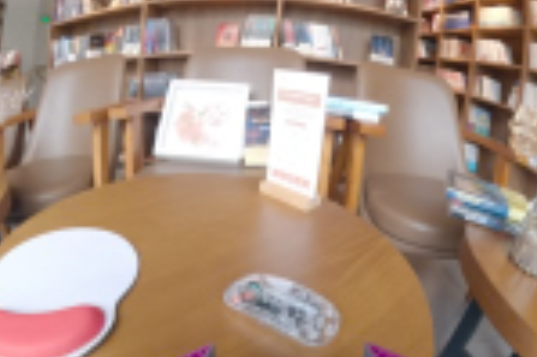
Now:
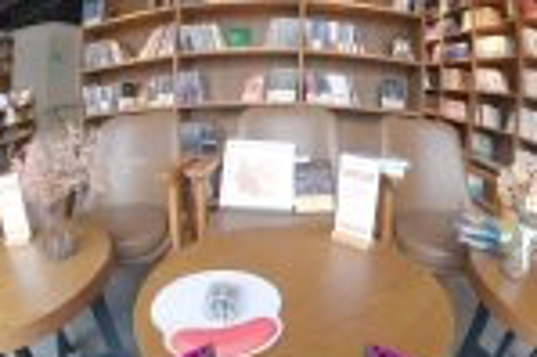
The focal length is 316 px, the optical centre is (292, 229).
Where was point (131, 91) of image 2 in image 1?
[99, 43]
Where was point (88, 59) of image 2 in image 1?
[59, 12]
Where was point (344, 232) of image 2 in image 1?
[277, 184]
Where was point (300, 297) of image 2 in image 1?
[168, 277]
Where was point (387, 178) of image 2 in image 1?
[355, 123]
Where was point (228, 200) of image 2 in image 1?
[166, 149]
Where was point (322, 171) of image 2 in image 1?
hidden
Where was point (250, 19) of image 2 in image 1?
out of view
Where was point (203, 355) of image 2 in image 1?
on the gripper
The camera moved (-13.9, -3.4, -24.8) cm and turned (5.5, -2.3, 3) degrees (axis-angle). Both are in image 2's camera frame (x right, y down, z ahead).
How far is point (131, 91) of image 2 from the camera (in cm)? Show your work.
In image 1: (99, 43)
Lens distortion: too large to triangulate
Depth: about 208.7 cm
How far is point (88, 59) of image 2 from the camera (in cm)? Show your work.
In image 1: (59, 12)
Lens distortion: too large to triangulate
Depth: about 182.7 cm
